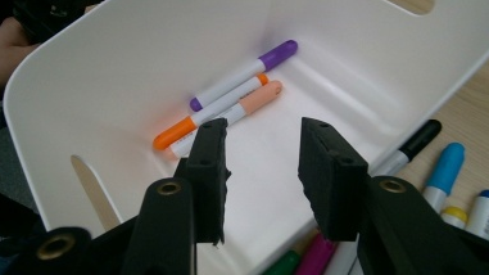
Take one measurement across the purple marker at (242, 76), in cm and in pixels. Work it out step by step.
True size ≈ 13.1 cm
Opposite edges: (191, 108), (297, 44)
Size in pixels = √((297 − 191)² + (108 − 44)²) = 124 px
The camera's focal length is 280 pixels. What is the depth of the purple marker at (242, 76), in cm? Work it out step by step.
Depth = focal length × true size / size in pixels = 280 × 13.1 / 124 = 29.6 cm
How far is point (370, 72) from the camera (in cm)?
26.6
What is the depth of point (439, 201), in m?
0.213
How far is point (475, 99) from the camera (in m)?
0.258
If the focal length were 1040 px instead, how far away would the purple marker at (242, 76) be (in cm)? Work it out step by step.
Depth = focal length × true size / size in pixels = 1040 × 13.1 / 124 = 109.9 cm
